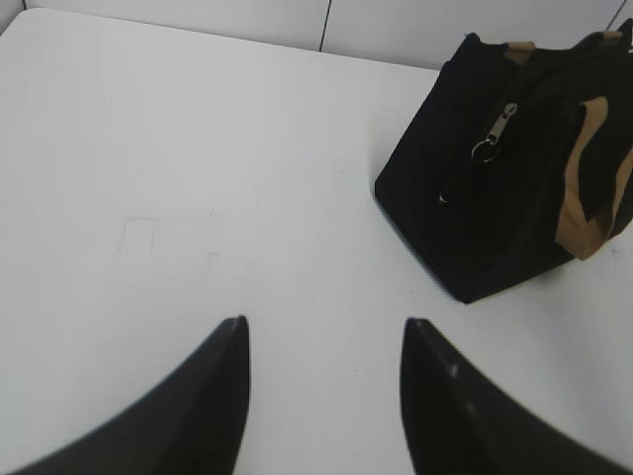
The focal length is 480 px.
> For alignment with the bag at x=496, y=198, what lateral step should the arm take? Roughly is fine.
13 cm to the right
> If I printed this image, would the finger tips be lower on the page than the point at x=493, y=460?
no
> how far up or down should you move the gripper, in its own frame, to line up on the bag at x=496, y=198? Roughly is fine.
4 cm down
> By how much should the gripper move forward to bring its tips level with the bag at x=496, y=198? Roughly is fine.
~26 cm
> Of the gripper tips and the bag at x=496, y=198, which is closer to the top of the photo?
the bag at x=496, y=198
